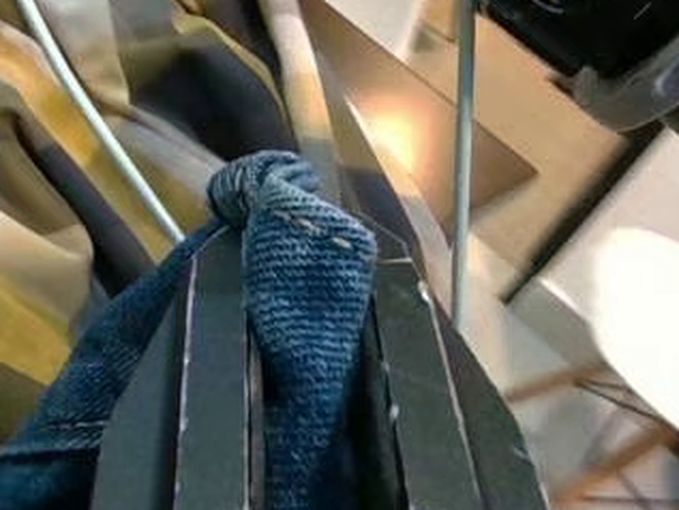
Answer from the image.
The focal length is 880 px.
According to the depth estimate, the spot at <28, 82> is 0.287 metres from the camera.
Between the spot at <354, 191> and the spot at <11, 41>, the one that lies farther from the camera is the spot at <354, 191>.
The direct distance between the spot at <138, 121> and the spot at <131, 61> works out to 0.032 metres.
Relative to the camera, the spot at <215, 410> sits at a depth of 0.075 metres.
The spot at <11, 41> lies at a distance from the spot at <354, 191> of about 0.139 metres.
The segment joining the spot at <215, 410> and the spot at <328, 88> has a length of 0.303 metres.
